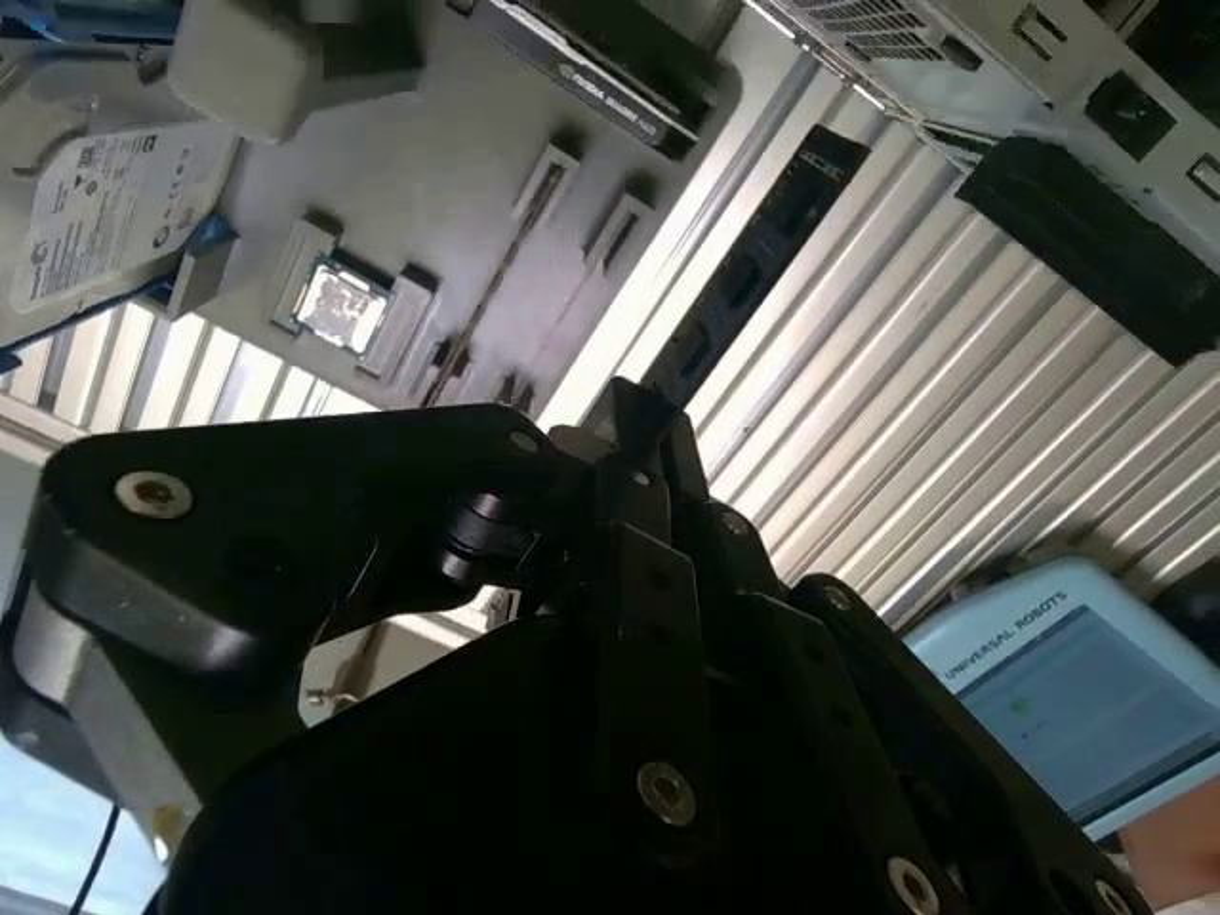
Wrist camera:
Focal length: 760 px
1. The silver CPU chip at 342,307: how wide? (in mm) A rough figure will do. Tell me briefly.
roughly 36 mm
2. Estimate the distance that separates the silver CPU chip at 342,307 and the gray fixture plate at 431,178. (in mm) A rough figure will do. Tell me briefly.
I get 70 mm.
